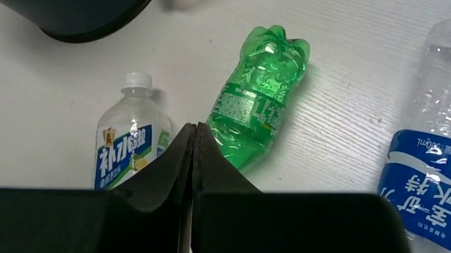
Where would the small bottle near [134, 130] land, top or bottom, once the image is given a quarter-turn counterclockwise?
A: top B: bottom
B: bottom
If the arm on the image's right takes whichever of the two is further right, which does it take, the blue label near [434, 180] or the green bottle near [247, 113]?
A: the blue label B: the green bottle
A: the blue label
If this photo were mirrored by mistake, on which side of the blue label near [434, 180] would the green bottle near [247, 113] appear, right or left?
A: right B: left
A: right
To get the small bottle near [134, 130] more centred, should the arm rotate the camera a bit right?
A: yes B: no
B: no
